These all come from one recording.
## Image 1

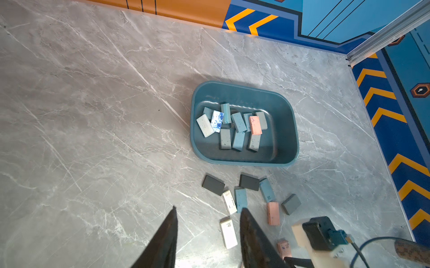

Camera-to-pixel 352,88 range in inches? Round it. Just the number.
22
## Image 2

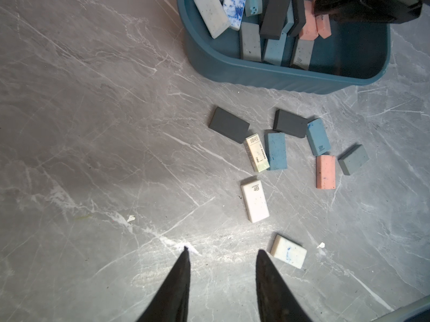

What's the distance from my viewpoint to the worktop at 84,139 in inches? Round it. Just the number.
7
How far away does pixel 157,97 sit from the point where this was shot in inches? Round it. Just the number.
8
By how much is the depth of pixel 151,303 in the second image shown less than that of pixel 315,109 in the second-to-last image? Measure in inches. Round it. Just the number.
16
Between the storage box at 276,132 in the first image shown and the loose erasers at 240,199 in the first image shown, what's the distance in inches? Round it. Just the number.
7
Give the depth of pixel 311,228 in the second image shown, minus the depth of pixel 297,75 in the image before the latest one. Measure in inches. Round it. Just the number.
-10
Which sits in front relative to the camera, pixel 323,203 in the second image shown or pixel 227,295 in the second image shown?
pixel 227,295 in the second image shown
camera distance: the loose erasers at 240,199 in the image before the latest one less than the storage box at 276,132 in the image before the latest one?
yes
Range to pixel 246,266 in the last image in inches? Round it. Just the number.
9
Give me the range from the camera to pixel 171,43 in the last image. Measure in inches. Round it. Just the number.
8
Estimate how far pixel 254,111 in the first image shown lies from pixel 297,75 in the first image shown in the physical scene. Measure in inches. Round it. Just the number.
9
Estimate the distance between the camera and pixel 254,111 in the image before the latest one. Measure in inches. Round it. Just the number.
16
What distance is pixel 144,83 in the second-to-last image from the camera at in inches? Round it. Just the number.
14
